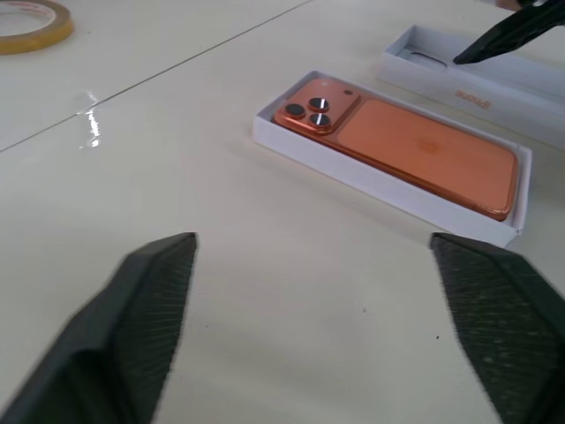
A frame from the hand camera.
Q1. What distance is point <503, 299> from the camera at?
A1. Close to 2.7 in.

Q2. Could you check if point <22, 133> is closer to the camera than 5 in?
A2. no

Q3. Give the depth of point <498, 157> relative to the camera.
A3. I'd say 8.9 in.

Q4. Does point <320, 217> or point <468, 145> sit farther from the camera?
A4. I think point <468, 145>.

Q5. Estimate how far from the lens point <329, 87> is.
A5. That's 10.2 in.

Q6. i need the depth for point <479, 78>
A6. Roughly 13.8 in from the viewpoint.

Q7. In the actual world, point <329, 87> is how far from point <468, 145>?
A7. ~4.2 in

Q8. Q: distance between point <479, 78> and point <503, 299>?
A8. Close to 14.1 in.

